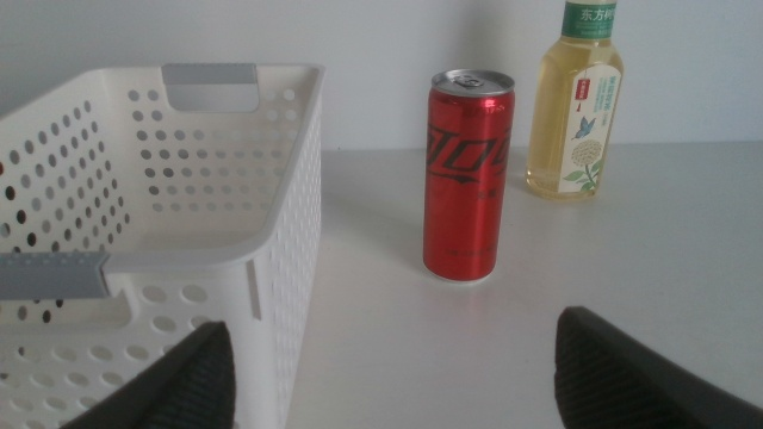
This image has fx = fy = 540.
* **the can @ <469, 173> axial distance ahead of gripper:** 23.5 centimetres
* **the can @ <469, 173> left-right relation to gripper:** Right
